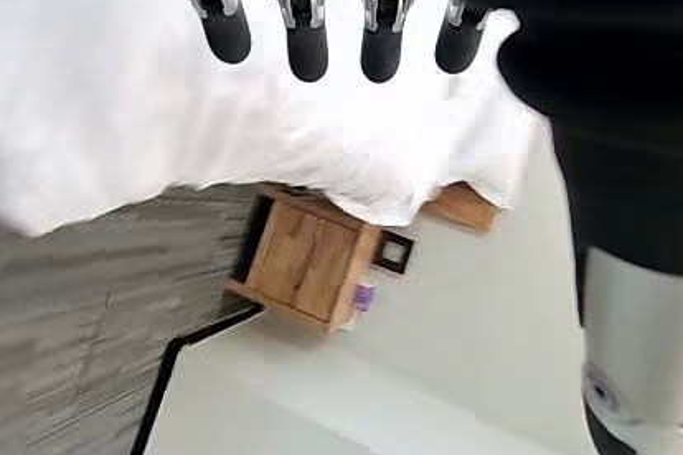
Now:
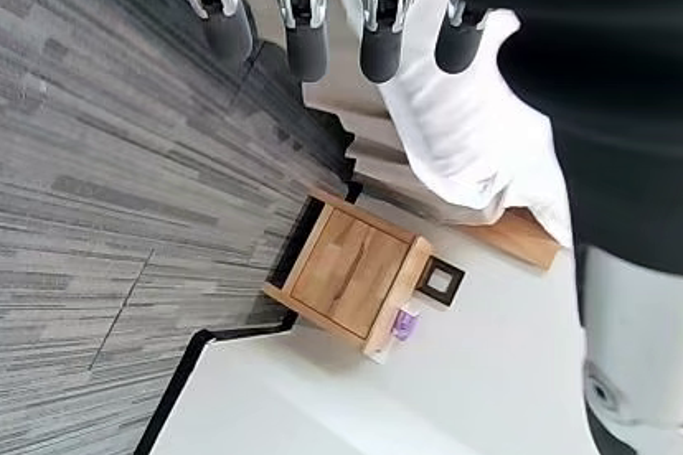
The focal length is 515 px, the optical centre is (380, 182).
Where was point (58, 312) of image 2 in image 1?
[32, 370]
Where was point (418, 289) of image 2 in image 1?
[373, 262]
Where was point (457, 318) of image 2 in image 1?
[414, 286]
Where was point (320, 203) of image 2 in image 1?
[270, 200]
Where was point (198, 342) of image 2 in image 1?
[173, 349]
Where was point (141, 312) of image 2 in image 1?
[112, 343]
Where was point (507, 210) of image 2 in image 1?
[447, 186]
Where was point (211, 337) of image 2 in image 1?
[185, 342]
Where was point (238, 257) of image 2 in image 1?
[198, 269]
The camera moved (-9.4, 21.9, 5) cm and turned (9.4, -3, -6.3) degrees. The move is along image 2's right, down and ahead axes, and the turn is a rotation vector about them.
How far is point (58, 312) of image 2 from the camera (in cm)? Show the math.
Same point in image 1: (32, 370)
Lens distortion: small
Without the rotation = (32, 370) rotated by (-9.4, 3, 6.3) degrees = (24, 423)
Parallax in y = 423 - 312 = 111 px
Pixels from centre = 423 - 182 = 241 px
Depth = (focal length · move down - pixels from centre · move ahead) / parallax = (515 · 21.9 - 241 · 5) / 111 = (11278.5 - 1205) / 111 = 10073.5 / 111 = 90.8 cm
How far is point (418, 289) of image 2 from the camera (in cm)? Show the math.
Same point in image 1: (373, 262)
Lens distortion: small
Without the rotation = (373, 262) rotated by (-9.4, 3, 6.3) degrees = (386, 352)
Parallax in y = 352 - 289 = 63 px
Pixels from centre = 352 - 182 = 170 px
Depth = (focal length · move down - pixels from centre · move ahead) / parallax = (515 · 21.9 - 170 · 5) / 63 = (11278.5 - 850) / 63 = 10428.5 / 63 = 165.5 cm
